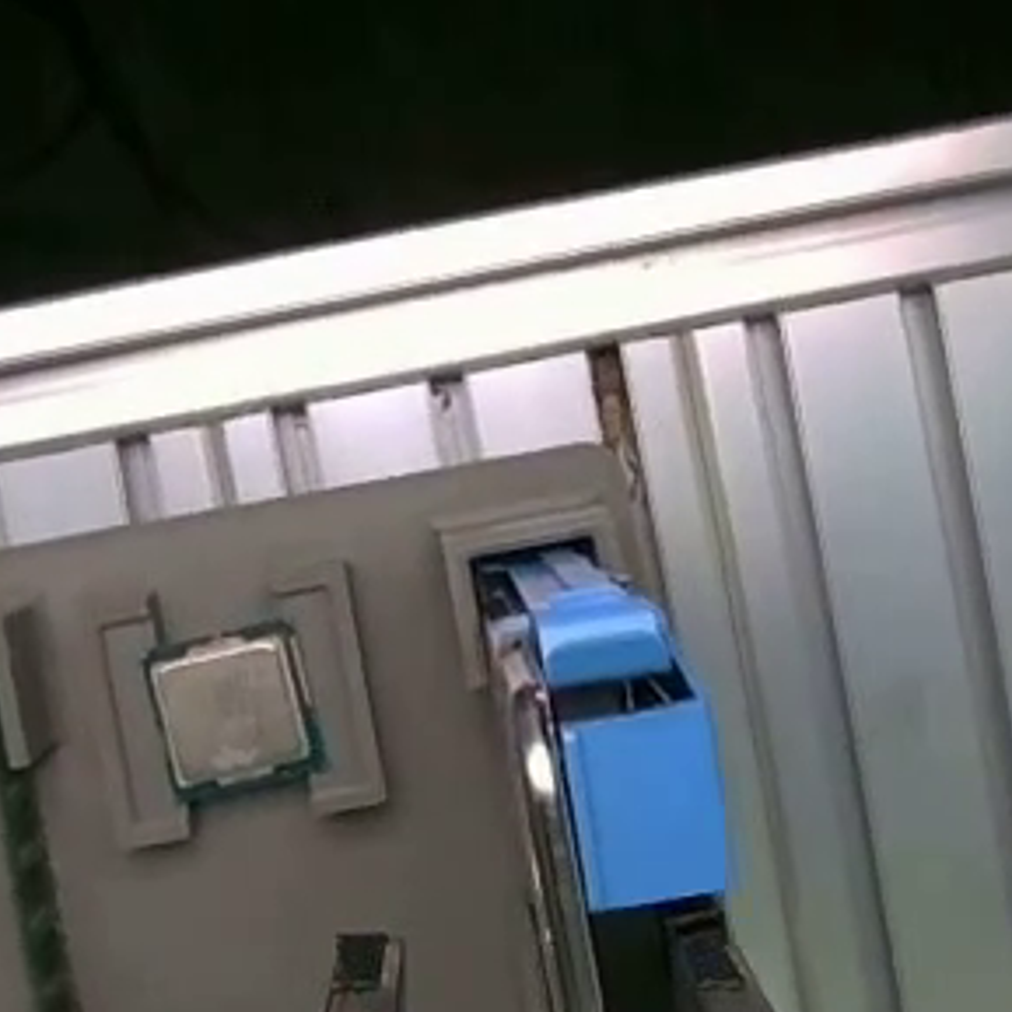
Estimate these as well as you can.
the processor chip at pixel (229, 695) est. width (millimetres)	34
